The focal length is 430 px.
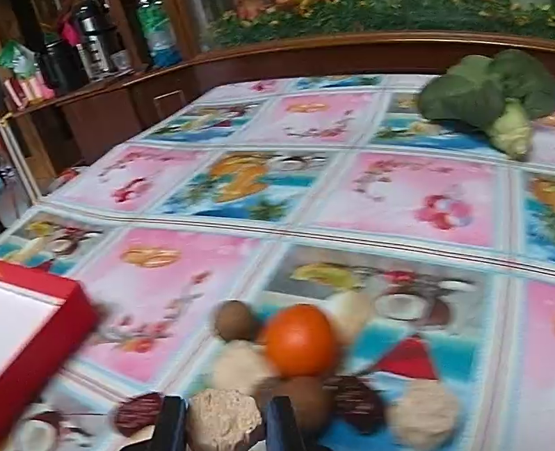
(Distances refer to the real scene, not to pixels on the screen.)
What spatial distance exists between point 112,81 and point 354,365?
5.129 feet

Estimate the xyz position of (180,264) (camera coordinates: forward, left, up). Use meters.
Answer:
(0.281, 0.065, -0.025)

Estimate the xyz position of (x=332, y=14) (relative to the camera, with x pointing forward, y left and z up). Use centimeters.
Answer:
(121.8, -18.4, 66.3)

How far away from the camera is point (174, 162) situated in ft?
1.486

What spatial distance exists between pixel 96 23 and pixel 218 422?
1949 mm

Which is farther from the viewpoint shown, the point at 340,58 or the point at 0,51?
the point at 0,51

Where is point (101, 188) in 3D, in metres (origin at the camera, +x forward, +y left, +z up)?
(0.427, 0.184, 0.044)

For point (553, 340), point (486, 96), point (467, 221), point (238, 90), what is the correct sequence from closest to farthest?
1. point (553, 340)
2. point (467, 221)
3. point (486, 96)
4. point (238, 90)

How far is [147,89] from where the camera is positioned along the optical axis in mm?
1451

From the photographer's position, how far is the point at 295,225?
0.294 metres

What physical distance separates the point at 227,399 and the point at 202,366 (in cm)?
9.3

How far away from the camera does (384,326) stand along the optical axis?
7.91 inches

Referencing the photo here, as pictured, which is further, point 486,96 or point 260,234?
point 486,96

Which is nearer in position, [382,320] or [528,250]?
[382,320]

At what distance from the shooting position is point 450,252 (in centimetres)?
24.0

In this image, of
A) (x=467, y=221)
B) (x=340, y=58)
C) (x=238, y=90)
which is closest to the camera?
(x=467, y=221)

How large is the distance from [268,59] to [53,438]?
1.316 m

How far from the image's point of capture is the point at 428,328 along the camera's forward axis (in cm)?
19.4

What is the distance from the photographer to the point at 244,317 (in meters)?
0.203

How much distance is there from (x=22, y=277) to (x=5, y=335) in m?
0.044

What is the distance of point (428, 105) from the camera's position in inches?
15.54

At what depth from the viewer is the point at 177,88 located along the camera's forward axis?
1.475 metres

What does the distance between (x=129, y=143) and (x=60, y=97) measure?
1.352 metres
